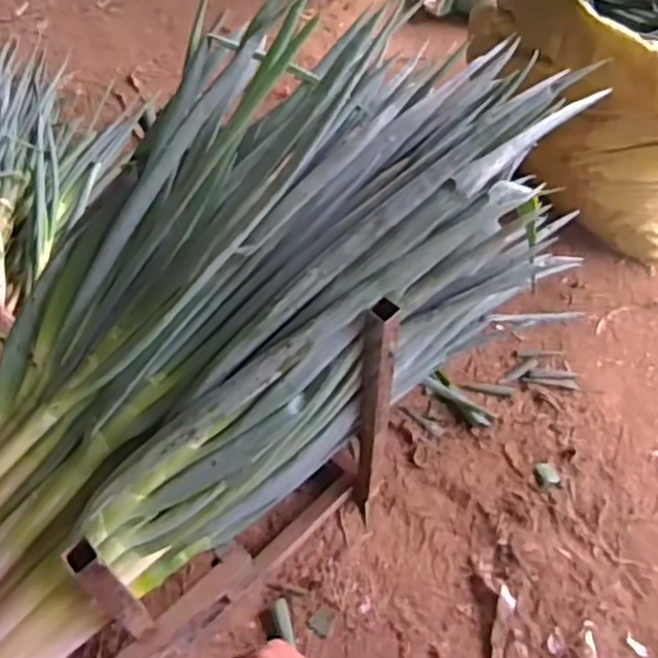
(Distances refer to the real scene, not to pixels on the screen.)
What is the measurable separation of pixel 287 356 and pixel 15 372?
1.002 feet

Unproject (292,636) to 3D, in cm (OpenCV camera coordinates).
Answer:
(-5.5, 40.3, 94.4)

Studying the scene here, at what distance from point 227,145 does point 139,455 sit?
0.325 meters

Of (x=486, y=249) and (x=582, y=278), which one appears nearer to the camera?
(x=486, y=249)

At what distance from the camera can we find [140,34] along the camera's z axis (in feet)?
5.908

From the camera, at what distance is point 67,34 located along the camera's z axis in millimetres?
1794

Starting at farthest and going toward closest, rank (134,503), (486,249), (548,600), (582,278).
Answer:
(582,278)
(548,600)
(486,249)
(134,503)

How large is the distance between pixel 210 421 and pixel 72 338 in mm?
193

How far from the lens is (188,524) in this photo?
697mm

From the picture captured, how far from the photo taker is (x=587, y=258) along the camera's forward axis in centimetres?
130.9

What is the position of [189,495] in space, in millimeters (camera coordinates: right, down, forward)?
(-138, 156, 652)

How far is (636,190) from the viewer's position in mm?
1242

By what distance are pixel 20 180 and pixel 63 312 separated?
80.6cm

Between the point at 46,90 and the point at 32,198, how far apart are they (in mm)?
435

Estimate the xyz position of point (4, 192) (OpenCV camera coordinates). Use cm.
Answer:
(-69.4, -29.1, 131.0)

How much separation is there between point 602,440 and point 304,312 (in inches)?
25.98

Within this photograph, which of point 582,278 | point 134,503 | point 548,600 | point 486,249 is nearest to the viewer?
point 134,503

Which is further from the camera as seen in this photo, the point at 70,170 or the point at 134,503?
the point at 70,170

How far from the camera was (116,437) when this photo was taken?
65.1 cm

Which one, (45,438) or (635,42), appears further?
(635,42)

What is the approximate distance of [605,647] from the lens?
94.0 centimetres

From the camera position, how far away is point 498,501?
105.3 cm

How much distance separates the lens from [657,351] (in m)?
1.199
